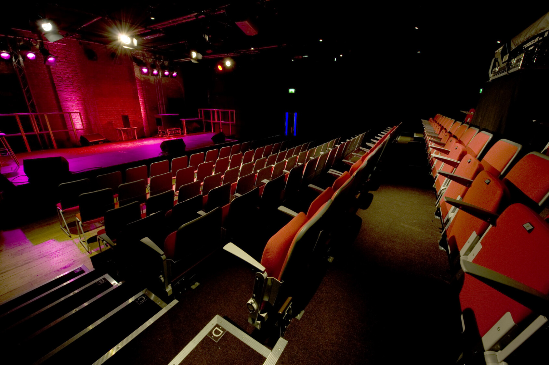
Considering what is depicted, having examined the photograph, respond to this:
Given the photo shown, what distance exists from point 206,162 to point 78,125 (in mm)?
7620

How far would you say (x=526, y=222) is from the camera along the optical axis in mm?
908

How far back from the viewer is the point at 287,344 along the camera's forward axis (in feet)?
4.55

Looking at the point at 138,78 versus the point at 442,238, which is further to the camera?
the point at 138,78

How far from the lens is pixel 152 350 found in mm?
1363

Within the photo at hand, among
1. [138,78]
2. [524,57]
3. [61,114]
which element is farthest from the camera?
[138,78]

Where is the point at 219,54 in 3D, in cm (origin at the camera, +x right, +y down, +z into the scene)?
(-235, -550, 900)

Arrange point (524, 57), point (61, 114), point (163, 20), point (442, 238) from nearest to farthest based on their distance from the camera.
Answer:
point (442, 238) → point (524, 57) → point (163, 20) → point (61, 114)

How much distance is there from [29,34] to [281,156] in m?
9.17

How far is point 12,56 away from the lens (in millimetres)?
6539

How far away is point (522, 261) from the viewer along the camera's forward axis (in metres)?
0.87

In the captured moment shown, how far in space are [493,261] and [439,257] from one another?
1319mm

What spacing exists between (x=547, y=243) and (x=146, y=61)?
12.9 meters

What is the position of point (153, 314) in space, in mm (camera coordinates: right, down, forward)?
(-950, 1032, 1640)

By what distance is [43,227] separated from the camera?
10.8 feet

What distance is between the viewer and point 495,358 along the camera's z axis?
81 centimetres

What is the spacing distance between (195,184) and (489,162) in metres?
3.50

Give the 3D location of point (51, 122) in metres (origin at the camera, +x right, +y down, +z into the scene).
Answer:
(-8.02, -2.16, 7.52)

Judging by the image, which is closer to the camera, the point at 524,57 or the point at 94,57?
the point at 524,57

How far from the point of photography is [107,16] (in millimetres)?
5309

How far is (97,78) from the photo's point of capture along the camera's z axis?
846cm

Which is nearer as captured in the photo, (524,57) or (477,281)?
(477,281)

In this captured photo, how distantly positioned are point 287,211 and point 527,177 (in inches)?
67.5
